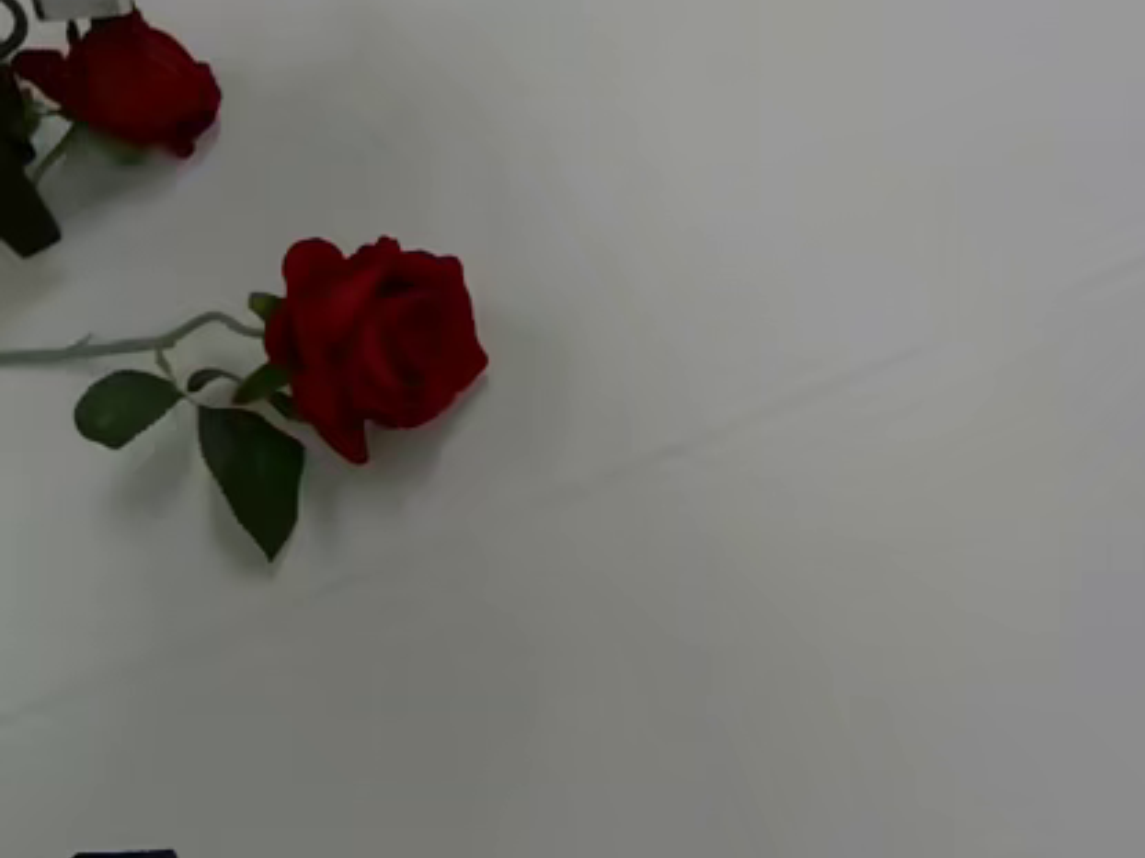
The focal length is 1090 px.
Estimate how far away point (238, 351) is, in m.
0.486
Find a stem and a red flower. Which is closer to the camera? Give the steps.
Stem: at (166, 337), depth ≈ 49.8 cm
Red flower: at (384, 332), depth ≈ 40.1 cm
Comparison: 40.1 < 49.8
Answer: red flower
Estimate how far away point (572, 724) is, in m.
0.366
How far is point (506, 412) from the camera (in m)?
0.437
